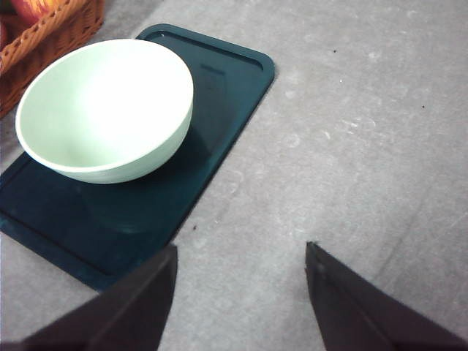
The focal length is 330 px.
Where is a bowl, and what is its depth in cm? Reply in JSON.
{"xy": [104, 115], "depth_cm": 30.1}
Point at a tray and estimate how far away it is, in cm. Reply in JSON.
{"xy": [96, 230], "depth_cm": 26.0}
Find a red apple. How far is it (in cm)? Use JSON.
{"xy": [26, 14], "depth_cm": 32.5}
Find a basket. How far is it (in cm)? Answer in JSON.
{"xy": [67, 27], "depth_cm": 33.2}
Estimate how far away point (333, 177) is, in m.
0.278
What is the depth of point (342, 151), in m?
0.290
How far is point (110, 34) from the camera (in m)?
0.383
